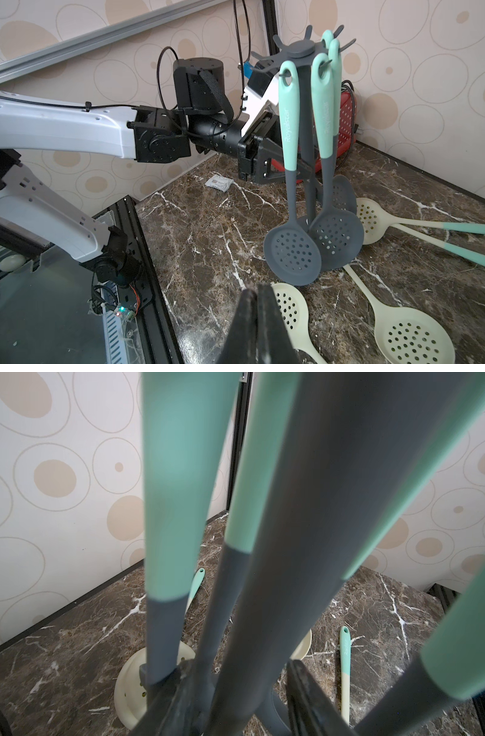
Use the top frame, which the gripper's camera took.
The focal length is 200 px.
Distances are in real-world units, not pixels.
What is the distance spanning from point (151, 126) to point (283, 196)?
1.325 feet

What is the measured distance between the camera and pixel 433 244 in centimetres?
39.7

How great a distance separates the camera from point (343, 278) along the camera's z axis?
417 millimetres

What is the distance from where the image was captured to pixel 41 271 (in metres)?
0.642

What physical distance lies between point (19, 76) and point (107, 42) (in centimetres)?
20.4

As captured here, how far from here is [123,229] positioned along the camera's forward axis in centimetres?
68.1

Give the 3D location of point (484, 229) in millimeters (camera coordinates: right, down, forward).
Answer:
(509, 93, 391)

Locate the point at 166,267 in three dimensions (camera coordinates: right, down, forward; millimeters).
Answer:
(-194, 208, 547)

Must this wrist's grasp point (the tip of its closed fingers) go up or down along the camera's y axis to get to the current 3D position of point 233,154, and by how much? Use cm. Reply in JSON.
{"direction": "up", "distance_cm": 9.1}

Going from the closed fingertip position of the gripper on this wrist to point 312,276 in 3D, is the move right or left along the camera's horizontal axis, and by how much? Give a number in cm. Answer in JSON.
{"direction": "right", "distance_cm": 10.4}

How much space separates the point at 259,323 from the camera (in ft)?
0.235

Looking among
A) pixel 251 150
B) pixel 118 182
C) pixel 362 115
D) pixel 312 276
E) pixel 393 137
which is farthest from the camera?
pixel 118 182

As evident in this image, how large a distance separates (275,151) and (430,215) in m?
0.455

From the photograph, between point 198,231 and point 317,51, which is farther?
point 198,231

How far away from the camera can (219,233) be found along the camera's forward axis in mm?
571

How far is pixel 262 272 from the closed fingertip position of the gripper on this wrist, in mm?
405

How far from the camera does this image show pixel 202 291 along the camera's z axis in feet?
1.580

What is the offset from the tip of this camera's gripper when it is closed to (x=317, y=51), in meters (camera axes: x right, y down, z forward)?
(0.064, -0.165, 0.092)

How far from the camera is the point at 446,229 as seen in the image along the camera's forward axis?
40.7 centimetres

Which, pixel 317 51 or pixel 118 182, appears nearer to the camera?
pixel 317 51

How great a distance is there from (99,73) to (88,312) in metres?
0.568

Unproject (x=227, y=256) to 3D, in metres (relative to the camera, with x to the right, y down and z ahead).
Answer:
(-0.036, 0.174, 0.520)

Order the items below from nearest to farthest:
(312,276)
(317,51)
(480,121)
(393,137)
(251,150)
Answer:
(317,51)
(251,150)
(312,276)
(480,121)
(393,137)

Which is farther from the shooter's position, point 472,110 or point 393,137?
point 393,137

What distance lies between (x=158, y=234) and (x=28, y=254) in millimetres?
413

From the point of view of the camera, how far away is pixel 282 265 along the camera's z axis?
327 millimetres

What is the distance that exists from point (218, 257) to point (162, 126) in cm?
34.0
